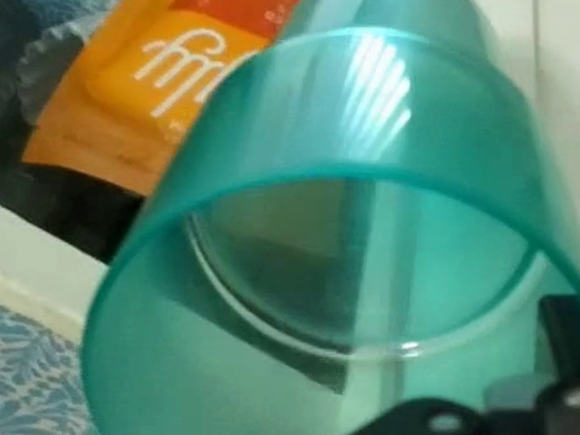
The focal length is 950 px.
Operator: farther from camera: the point at column 314, row 319 or the point at column 451, row 429? Tell me briefly.
Robot: The point at column 314, row 319, I'd say.
Operator: distance camera the point at column 146, row 79
Tell me briefly.
Robot: Estimated at 0.454m.
Operator: how far away is the point at column 83, row 85 from the point at column 97, row 127
Tell me briefly.
Robot: Somewhere around 0.031m.
Operator: Estimate the true distance between the point at column 146, row 79 and the point at column 314, row 319. Tell me briefly.
Robot: Somewhere around 0.263m.
Operator: Now find how far the point at column 451, row 429 is from the point at column 383, row 319. Tell me briefly.
Robot: Somewhere around 0.101m.
